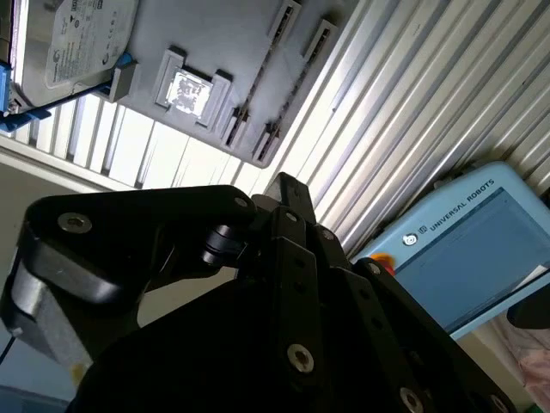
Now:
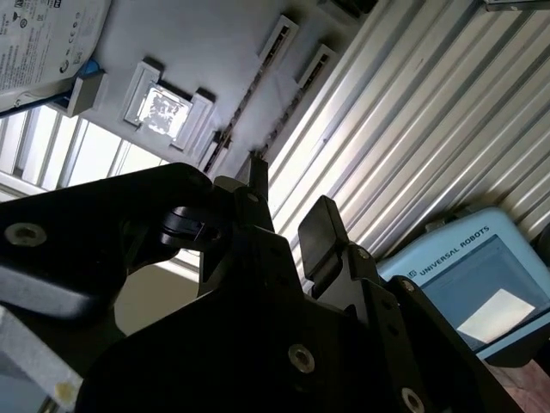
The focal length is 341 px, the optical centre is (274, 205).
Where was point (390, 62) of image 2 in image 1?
[389, 31]
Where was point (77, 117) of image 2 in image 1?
[116, 103]
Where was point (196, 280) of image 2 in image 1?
hidden
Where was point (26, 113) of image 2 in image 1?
[75, 101]
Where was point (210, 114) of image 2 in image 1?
[229, 92]
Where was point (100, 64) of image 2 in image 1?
[133, 55]
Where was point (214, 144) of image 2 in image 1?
[234, 118]
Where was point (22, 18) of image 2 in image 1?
[76, 19]
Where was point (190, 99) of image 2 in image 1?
[210, 80]
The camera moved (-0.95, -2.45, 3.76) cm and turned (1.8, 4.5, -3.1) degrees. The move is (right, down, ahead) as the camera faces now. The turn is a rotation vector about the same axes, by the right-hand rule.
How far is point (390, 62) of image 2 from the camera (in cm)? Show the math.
Same point in image 1: (389, 31)
Lens distortion: small
With the camera's turn undone = (389, 31) rotated by (-1.8, -4.5, 3.1) degrees = (367, 54)
Disparity in x = 367 - 390 = -23 px
Pixels from centre = 367 - 274 = 93 px
Depth = (focal length × move right - pixels from centre × move ahead) / disparity = (341 × (-0.95) - 93 × 3.76) / (-23) = (-323.95 - 349.68) / (-23) = -673.63 / (-23) = 29.3 cm
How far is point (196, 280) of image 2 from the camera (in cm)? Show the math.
Same point in image 1: hidden, so can't triangulate
Depth by eye ≈ 40.0 cm
